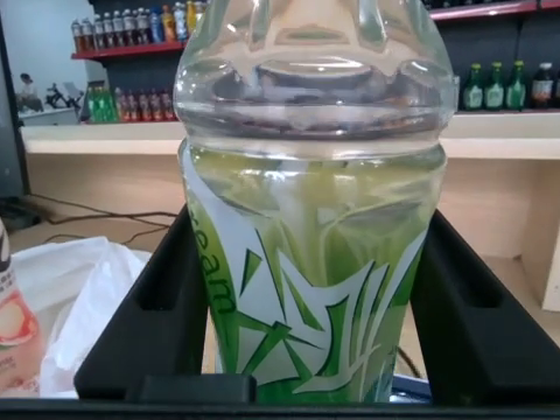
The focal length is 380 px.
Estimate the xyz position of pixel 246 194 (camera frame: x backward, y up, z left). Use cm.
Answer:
(-8.0, 0.3, 0.7)

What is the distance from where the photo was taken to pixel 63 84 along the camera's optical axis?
3074 mm

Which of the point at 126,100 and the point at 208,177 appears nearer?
the point at 208,177

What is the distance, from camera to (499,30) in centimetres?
157.4

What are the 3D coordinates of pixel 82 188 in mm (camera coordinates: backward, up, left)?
(-675, 38, 354)

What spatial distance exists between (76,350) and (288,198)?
324 millimetres

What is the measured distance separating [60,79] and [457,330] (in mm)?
3667

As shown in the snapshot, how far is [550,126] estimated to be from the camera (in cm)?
35.6

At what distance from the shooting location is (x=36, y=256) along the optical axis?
396mm

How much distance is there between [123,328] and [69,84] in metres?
3.578

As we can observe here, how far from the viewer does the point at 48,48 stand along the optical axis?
9.762 ft

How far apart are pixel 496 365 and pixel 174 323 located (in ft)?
0.203

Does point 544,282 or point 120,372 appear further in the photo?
point 544,282

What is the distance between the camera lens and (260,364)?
0.311ft

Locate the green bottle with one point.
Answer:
[316,233]

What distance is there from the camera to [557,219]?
1.136ft

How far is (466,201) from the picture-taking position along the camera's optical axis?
45.9 centimetres
